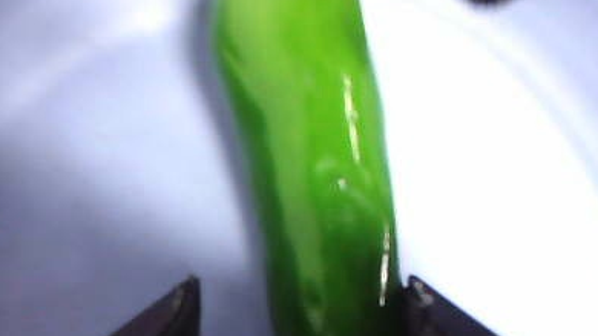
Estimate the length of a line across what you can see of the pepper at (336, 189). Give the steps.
Real size ≈ 2.8 cm
Opposite edges: (256, 199), (388, 183)
Size in pixels = sqrt((388 - 256)^2 + (199 - 183)^2) = 133 px
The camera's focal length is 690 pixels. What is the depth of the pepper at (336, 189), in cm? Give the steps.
Distance from the camera = focal length * real size / size in pixels = 690 * 2.8 / 133 = 14.5 cm
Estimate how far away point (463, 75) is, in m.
0.189
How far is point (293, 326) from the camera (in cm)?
13.8
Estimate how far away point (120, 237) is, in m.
0.175
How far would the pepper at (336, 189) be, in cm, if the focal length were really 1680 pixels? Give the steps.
Distance from the camera = focal length * real size / size in pixels = 1680 * 2.8 / 133 = 35.4 cm
